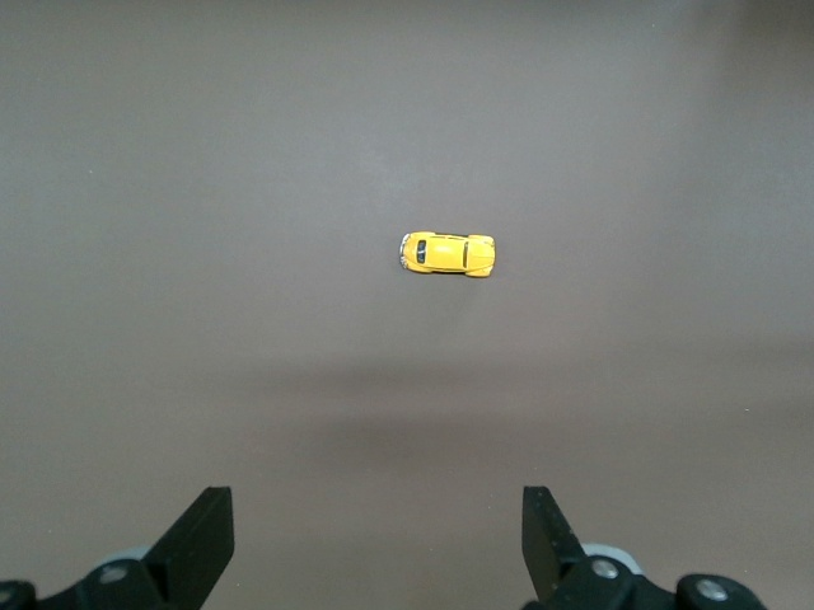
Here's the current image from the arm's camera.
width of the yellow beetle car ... 43mm
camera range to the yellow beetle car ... 558mm
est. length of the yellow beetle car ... 108mm
